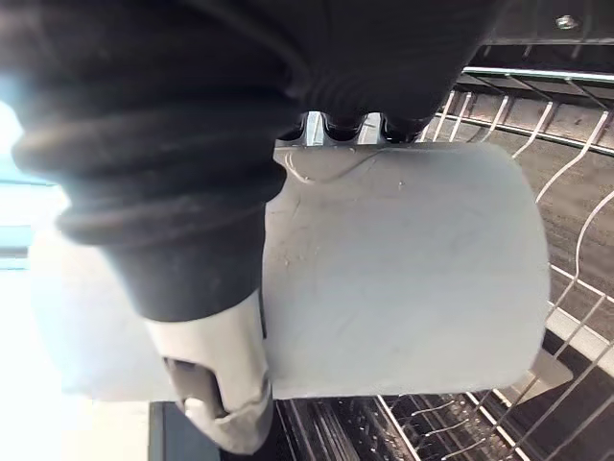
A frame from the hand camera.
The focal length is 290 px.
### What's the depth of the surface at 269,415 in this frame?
3.1 in

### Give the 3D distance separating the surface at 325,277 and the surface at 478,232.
1.9 in

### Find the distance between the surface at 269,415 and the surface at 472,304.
2.6 in

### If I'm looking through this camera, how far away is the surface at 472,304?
3.4 in

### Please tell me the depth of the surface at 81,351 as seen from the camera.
3.4 in

